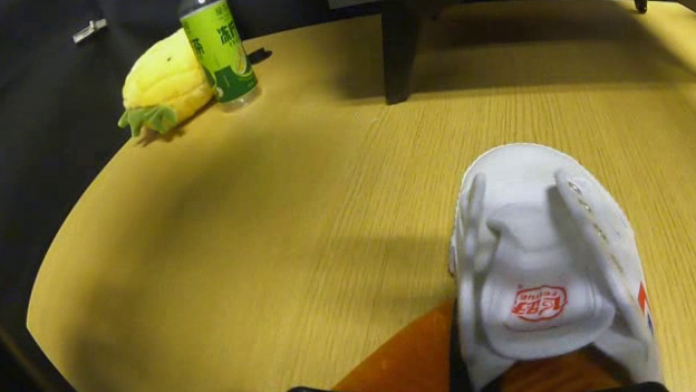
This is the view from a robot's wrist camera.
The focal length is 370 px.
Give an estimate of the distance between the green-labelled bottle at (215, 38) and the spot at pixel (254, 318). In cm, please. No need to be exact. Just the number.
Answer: 33
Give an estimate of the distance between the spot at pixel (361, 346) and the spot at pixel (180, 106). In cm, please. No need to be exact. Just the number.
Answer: 41
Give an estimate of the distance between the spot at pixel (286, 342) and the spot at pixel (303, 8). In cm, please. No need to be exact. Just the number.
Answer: 63
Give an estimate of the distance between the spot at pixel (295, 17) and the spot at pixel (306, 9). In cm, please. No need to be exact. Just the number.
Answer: 3
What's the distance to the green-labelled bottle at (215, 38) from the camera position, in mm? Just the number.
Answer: 369
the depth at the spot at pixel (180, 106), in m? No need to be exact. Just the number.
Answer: 0.45
